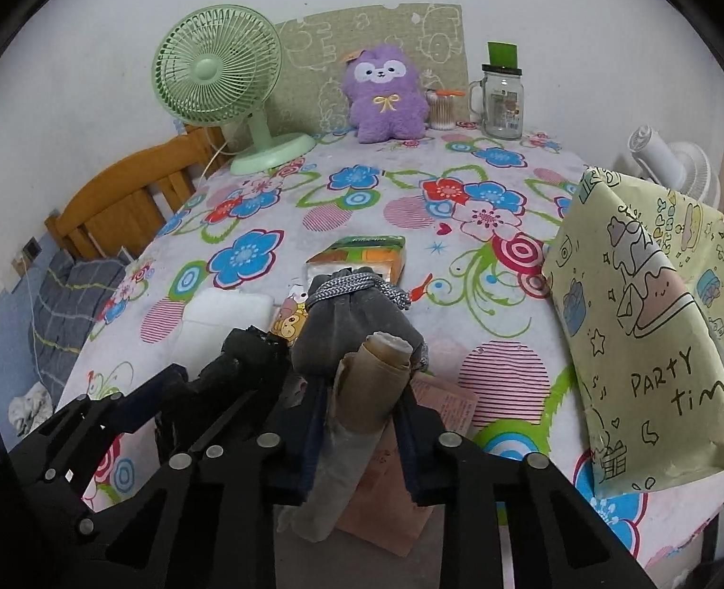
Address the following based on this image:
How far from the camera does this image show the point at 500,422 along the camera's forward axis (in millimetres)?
134

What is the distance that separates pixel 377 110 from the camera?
16.67 inches

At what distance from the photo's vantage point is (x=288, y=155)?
1.524 ft

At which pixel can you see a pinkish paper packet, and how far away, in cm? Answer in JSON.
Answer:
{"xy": [444, 403], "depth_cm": 14.1}

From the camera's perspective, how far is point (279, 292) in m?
0.23

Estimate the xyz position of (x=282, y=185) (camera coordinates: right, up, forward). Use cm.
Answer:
(-11.4, 15.8, 39.0)

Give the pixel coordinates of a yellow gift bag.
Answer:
[644, 341]

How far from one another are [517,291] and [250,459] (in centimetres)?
19.8

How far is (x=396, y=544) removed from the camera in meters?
0.10

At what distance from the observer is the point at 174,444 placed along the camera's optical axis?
0.11 m

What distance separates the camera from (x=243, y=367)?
13.3cm

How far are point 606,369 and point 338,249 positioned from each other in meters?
0.17

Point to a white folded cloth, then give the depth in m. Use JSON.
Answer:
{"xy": [227, 307], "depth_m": 0.193}

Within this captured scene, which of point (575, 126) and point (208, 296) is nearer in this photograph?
point (208, 296)

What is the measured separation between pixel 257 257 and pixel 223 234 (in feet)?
0.29

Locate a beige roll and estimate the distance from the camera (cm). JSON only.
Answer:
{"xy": [373, 388], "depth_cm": 9.9}

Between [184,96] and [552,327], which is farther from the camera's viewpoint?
[184,96]

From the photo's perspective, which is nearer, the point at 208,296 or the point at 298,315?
the point at 298,315

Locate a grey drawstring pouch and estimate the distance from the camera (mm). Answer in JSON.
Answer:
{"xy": [355, 318], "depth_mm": 125}

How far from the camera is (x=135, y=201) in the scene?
64.1 cm

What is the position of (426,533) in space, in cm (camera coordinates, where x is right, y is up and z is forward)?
(3.1, -11.1, 10.1)

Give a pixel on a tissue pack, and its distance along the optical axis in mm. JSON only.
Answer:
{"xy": [359, 256], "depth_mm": 170}

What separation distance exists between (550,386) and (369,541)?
0.13m
